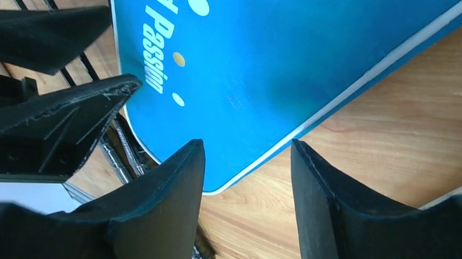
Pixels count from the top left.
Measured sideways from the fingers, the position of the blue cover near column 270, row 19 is 15 millimeters to the right.
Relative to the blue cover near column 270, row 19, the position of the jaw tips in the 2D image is lower.
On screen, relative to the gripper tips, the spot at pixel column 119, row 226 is lower.
